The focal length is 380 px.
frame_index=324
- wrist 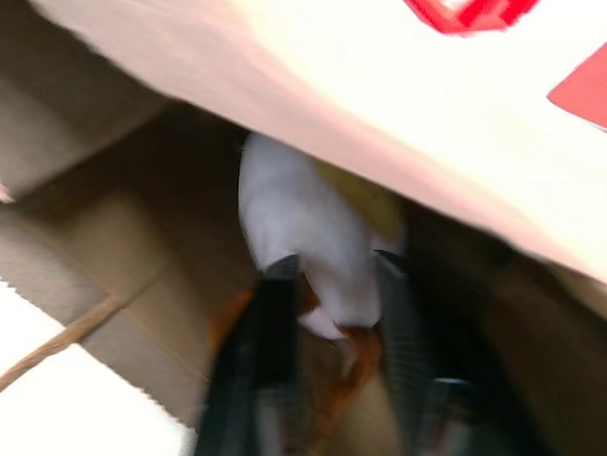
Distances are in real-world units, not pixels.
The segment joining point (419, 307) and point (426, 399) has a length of 0.6 inches.
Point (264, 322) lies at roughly 2.9 inches from the camera.
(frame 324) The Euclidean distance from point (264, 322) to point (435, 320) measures 1.2 inches.
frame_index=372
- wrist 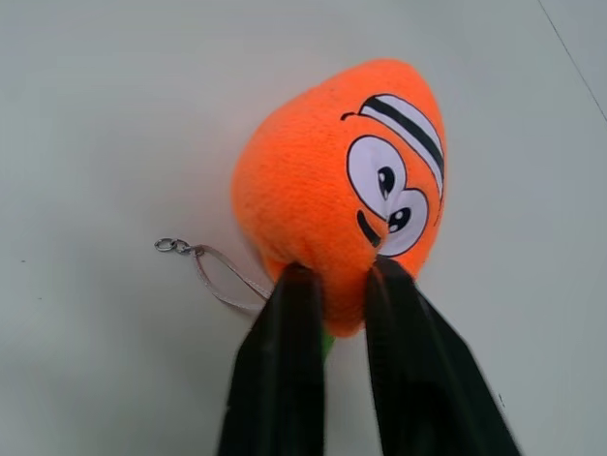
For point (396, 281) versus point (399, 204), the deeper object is point (399, 204).
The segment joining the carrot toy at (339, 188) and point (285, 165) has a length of 0.5 inches.
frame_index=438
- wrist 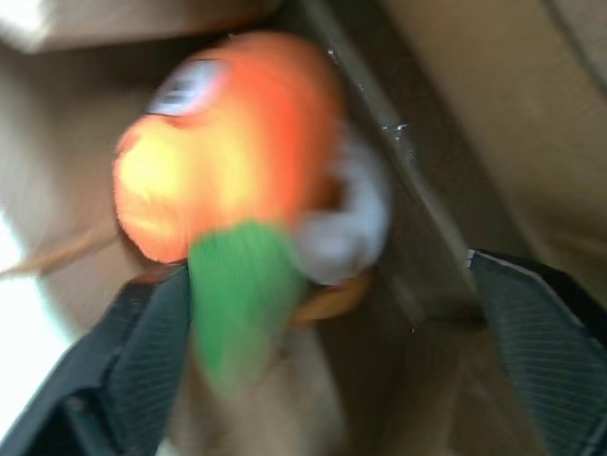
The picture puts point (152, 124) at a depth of 4.3 inches.
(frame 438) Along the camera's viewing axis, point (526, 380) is 3.2 inches out.
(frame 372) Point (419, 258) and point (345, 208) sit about 1.9 inches from each other.
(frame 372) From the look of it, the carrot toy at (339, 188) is 3.5 inches from the camera.
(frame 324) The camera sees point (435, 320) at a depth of 2.7 inches.
